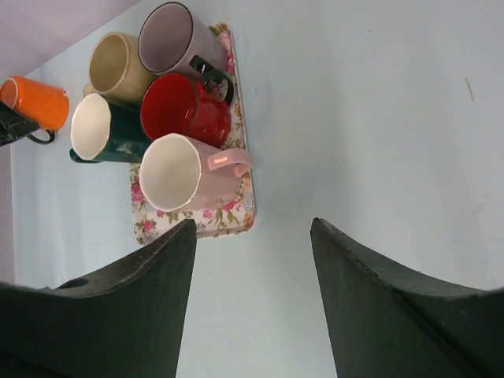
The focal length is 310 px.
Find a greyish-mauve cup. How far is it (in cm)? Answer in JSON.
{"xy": [174, 35], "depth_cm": 40.1}
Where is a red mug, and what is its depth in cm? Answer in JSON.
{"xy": [179, 105], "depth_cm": 42.6}
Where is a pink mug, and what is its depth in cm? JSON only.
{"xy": [186, 173], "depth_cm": 38.4}
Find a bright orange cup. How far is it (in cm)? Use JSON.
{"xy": [39, 101], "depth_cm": 55.8}
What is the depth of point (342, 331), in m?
0.100
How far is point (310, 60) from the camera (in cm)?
37.7
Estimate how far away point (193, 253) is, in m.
0.143
